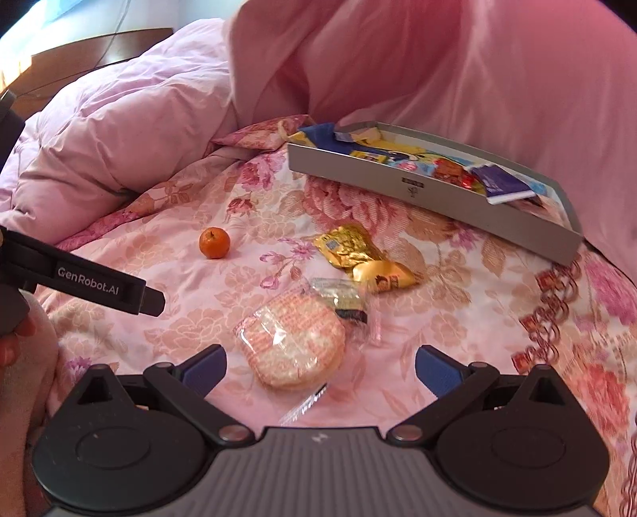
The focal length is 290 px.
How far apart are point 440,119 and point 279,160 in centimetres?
31.8

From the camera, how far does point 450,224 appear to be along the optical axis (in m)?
0.282

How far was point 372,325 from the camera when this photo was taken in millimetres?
241

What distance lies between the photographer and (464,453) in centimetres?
4.6

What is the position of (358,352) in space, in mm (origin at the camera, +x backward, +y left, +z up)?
(-224, -28, -59)

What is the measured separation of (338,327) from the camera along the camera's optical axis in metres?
0.202

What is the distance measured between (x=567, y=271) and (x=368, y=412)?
23.6 cm

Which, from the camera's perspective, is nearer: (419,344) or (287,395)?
(287,395)

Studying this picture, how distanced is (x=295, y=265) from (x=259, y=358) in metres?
0.132

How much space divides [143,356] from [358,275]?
20.3 centimetres

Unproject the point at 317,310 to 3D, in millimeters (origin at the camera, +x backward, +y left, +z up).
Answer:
(-214, 3, -25)

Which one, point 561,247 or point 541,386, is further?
point 561,247

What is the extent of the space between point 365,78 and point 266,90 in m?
0.195

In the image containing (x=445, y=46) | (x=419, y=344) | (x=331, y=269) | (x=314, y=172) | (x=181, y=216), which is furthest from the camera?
(x=445, y=46)

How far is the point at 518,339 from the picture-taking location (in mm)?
226

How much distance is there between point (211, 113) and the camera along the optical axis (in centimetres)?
41.1

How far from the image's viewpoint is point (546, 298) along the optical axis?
0.755ft

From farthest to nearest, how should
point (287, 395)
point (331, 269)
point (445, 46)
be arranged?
point (445, 46)
point (331, 269)
point (287, 395)

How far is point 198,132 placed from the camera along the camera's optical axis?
41.2cm

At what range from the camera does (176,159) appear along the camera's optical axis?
1.369 feet

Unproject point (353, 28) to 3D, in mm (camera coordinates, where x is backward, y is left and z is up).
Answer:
(-361, -53, 418)

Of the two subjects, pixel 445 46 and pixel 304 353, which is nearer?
pixel 304 353
